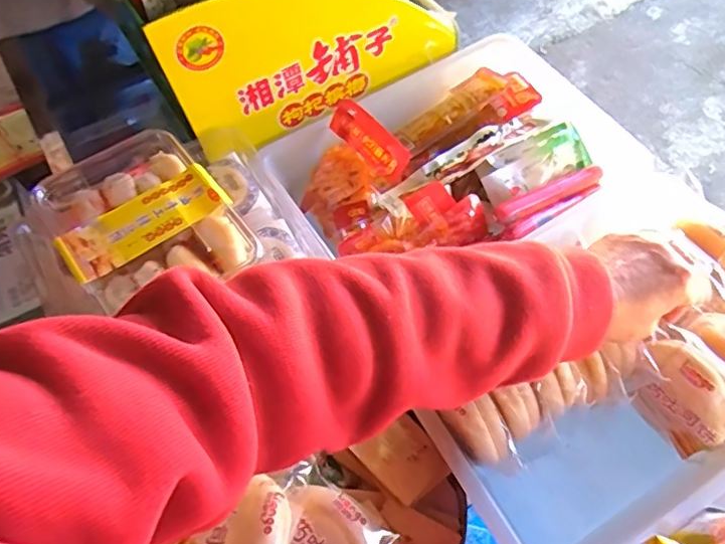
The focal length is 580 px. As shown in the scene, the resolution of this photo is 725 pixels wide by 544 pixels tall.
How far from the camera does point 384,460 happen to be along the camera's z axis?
455mm

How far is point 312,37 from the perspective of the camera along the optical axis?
1.808ft

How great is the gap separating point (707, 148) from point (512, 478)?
196.9cm

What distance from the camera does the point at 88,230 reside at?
1.478ft

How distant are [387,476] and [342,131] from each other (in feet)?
1.12

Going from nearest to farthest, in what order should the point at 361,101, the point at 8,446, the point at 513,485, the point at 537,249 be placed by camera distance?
the point at 8,446, the point at 537,249, the point at 513,485, the point at 361,101

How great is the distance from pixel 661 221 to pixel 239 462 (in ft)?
1.44

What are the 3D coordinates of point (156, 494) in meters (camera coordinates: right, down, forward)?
(-0.069, 0.075, 0.206)

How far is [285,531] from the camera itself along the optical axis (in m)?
0.38

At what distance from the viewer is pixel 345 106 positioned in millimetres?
606

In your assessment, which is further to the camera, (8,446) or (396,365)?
(396,365)

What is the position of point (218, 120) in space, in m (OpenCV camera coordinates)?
(-0.133, -0.143, 0.565)

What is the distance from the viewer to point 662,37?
239.3 centimetres

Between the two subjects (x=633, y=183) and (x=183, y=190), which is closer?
(x=183, y=190)

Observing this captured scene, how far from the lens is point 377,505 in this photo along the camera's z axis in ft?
1.45

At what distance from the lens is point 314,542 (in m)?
0.40

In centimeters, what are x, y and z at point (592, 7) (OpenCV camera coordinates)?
(102.6, -117.6, 249.4)

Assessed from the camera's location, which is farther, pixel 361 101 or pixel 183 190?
pixel 361 101

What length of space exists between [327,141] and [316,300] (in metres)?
0.36

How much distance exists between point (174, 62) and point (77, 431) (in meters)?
0.38

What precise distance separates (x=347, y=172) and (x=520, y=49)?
0.829 feet

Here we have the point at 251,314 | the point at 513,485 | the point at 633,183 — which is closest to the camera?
the point at 251,314

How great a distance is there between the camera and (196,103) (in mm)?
541
